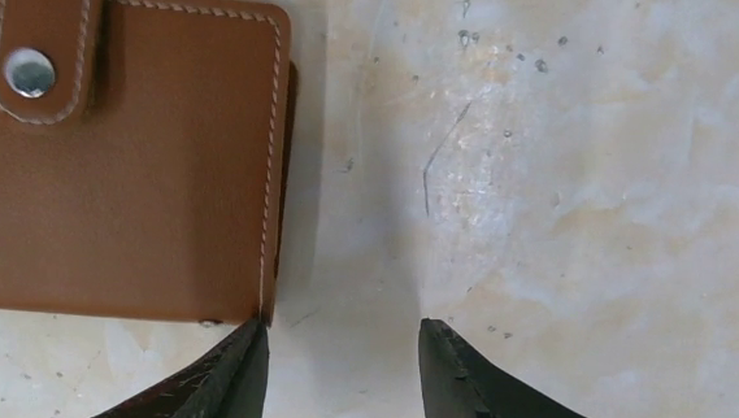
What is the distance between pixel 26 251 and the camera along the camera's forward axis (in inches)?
5.07

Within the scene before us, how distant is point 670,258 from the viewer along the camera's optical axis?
0.533 ft

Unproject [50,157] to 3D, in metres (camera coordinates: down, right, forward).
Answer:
(-0.011, -0.070, 0.122)

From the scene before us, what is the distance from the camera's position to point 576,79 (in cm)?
14.7

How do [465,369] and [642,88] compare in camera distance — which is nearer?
[465,369]

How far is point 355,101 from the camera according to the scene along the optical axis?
14.5 cm

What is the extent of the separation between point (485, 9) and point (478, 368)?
8.7cm

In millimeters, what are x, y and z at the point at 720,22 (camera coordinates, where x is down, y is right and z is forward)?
(-47, 89, 146)

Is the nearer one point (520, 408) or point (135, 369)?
point (520, 408)

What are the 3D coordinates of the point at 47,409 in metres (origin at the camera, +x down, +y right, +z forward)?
(0.060, -0.096, 0.161)

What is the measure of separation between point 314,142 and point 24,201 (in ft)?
0.226

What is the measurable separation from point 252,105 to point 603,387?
0.443 feet

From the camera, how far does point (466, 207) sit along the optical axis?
0.505 feet

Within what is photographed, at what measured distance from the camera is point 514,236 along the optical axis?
15.7 cm

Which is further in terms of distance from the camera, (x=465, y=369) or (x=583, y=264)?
(x=583, y=264)

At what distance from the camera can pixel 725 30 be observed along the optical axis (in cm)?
14.6

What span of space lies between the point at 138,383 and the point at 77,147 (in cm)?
7.6

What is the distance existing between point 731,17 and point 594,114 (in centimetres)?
4.1

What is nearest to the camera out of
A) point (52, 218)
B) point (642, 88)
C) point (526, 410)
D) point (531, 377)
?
point (526, 410)

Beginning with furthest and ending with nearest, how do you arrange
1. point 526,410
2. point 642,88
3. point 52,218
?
point 642,88 > point 52,218 > point 526,410

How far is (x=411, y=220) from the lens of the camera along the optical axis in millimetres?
154

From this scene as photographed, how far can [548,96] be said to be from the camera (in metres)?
0.148
